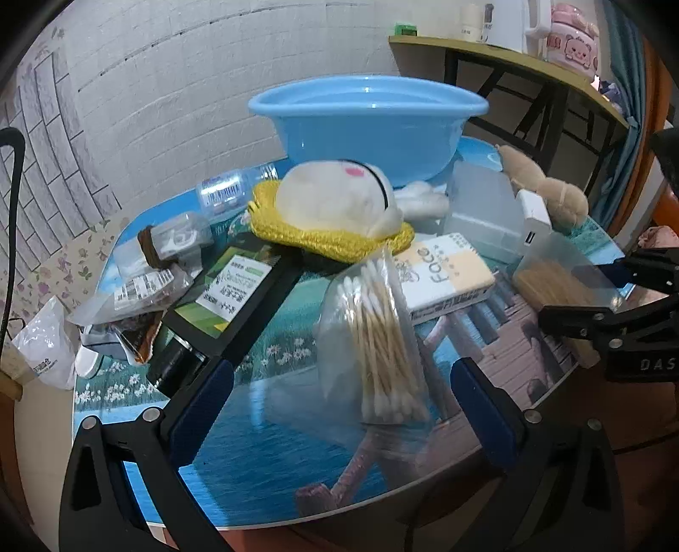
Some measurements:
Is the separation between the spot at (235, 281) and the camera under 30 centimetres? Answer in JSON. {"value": true}
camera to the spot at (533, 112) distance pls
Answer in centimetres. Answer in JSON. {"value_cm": 43.7}
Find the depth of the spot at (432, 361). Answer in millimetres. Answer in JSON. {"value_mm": 129}
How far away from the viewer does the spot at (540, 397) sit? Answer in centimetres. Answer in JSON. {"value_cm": 10.5}
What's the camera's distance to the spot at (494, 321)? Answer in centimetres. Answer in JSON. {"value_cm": 14.0}
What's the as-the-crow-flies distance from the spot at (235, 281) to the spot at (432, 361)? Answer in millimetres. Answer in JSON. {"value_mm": 120}
